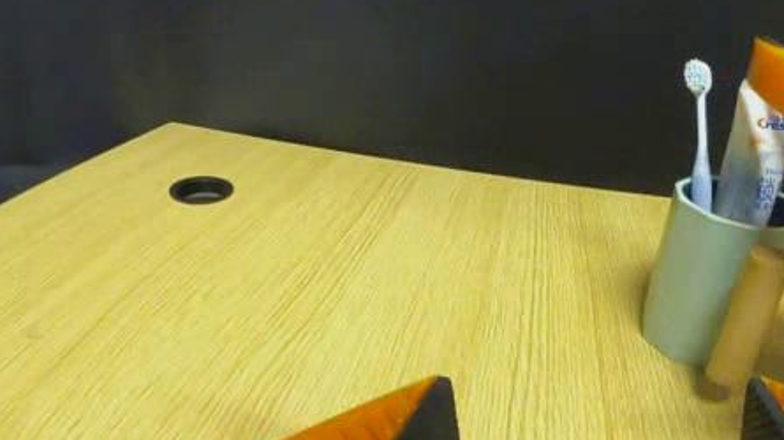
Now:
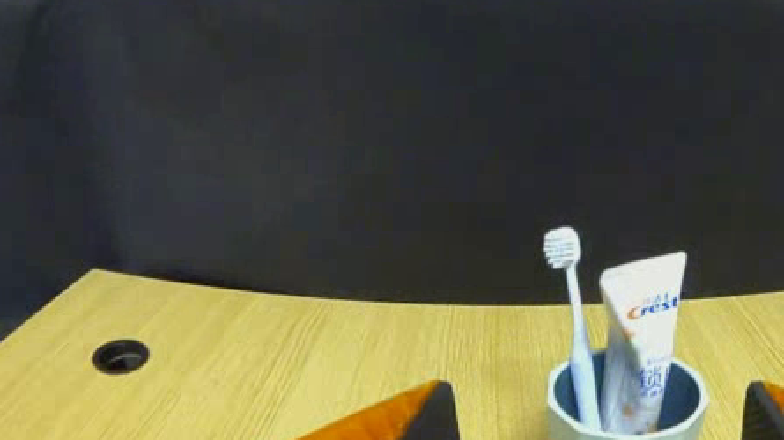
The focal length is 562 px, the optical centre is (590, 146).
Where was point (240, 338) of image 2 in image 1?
[328, 187]
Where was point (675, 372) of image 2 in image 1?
[782, 193]
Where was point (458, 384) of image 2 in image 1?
[548, 237]
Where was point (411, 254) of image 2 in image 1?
[512, 124]
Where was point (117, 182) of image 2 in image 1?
[224, 34]
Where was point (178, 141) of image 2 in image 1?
out of view
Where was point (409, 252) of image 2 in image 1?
[511, 122]
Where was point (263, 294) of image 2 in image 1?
[351, 156]
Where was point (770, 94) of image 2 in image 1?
out of view
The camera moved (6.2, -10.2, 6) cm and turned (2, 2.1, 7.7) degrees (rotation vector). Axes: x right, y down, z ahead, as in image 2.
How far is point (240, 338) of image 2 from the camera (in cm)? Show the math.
Same point in image 1: (328, 187)
Lens distortion: too large to triangulate
Depth by eye ≈ 40.1 cm
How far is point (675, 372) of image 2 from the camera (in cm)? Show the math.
Same point in image 1: (782, 193)
Lens distortion: too large to triangulate
Depth by eye ≈ 28.0 cm
